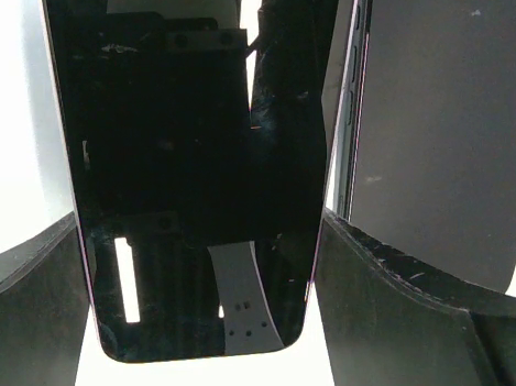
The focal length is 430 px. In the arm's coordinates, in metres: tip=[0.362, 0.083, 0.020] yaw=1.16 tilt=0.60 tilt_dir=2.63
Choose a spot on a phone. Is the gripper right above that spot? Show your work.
Phone: pixel (448, 108)
Spot straight below the gripper: (203, 215)
Gap right in the image: about 0.083 m
Gap up in the image: about 0.036 m
Image right, in the arm's axes = (cos(yaw), sin(yaw)) = (cos(1.16), sin(1.16)) = (0.399, 0.917)
Image up, in the arm's axes = (-sin(yaw), cos(yaw)) = (-0.917, 0.399)
Move = gap right * image right + gap up * image up = 0.083 * (0.399, 0.917) + 0.036 * (-0.917, 0.399) = (0.000, 0.090) m
Target = tip + move = (0.362, 0.083) + (0.000, 0.090) = (0.362, 0.173) m
Distance to move = sqrt(0.000^2 + 0.090^2) = 0.090 m
Lined up (within 0.02 m)? 0.090 >= 0.02, so no
